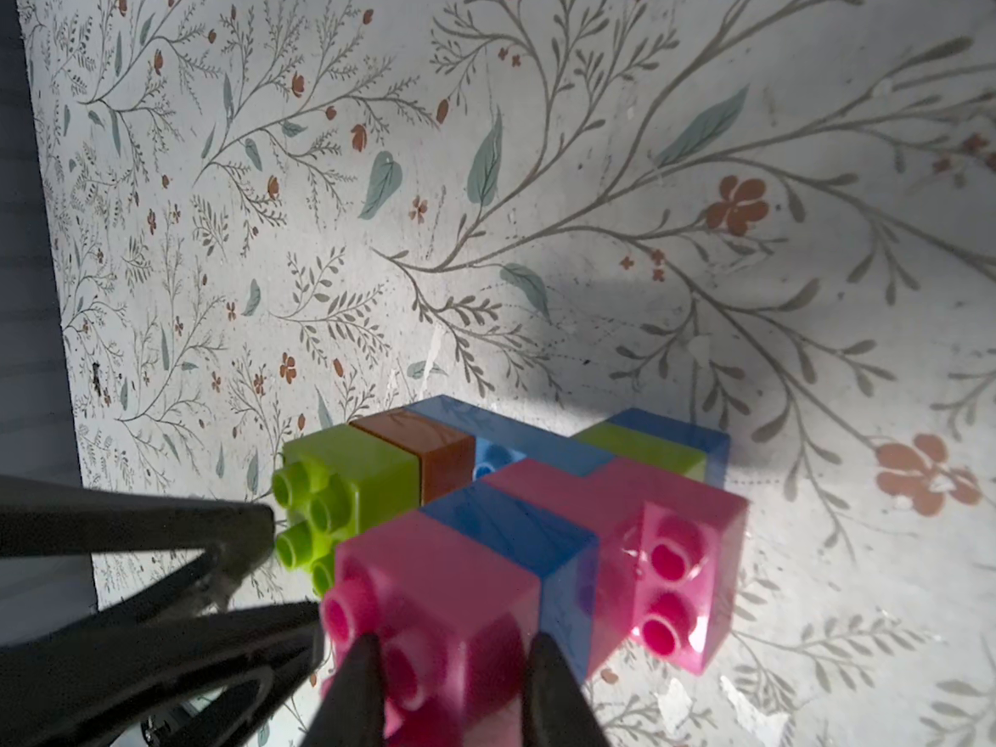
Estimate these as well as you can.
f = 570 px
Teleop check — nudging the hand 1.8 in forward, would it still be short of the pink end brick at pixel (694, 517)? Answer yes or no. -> No.
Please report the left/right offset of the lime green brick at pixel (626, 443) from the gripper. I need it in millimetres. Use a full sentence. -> The side offset from the fingertips to the lime green brick at pixel (626, 443) works out to 43 mm right.
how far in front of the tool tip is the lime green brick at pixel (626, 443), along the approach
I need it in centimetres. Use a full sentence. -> Measured along the approach axis, the fingertips are short of the lime green brick at pixel (626, 443) by 6.6 cm.
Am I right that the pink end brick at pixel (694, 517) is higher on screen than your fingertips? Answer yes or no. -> Yes.
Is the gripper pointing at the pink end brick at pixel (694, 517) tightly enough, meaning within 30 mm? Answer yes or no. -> No.
